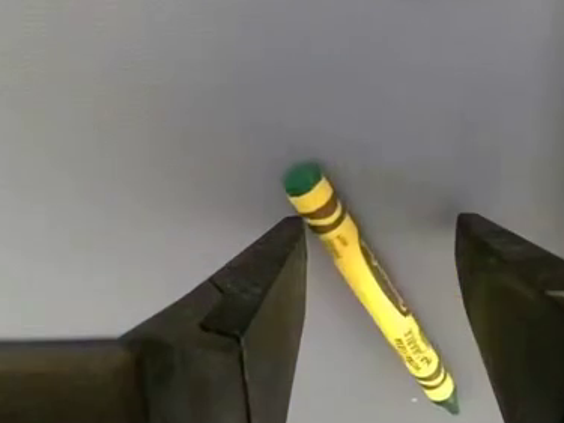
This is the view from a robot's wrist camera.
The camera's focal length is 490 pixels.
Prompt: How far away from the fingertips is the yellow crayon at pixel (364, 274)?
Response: 1.0 centimeters, roughly.

